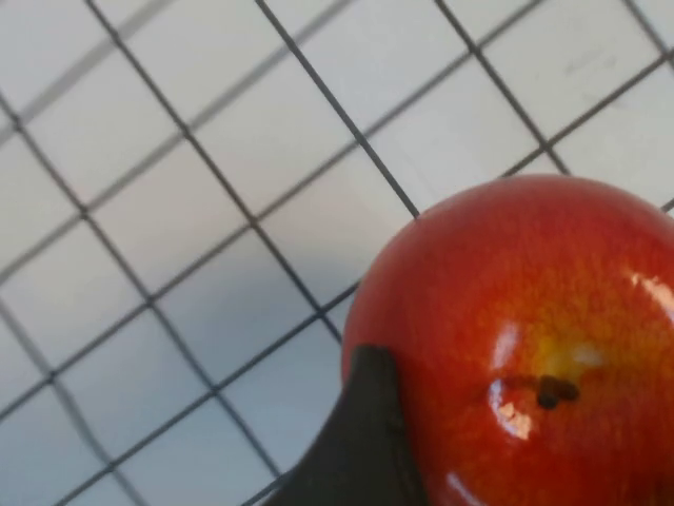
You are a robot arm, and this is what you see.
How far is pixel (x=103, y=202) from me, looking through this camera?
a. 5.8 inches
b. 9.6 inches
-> b
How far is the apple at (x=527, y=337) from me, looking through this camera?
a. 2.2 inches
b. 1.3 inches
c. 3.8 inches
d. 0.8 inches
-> c
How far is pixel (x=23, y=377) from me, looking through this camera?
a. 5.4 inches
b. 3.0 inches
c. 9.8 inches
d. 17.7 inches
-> c
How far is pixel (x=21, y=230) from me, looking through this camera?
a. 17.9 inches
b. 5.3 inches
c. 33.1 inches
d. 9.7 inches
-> d
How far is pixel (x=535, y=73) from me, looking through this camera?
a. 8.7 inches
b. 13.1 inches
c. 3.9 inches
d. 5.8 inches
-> a
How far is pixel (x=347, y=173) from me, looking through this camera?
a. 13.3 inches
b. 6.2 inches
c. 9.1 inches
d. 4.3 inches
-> c
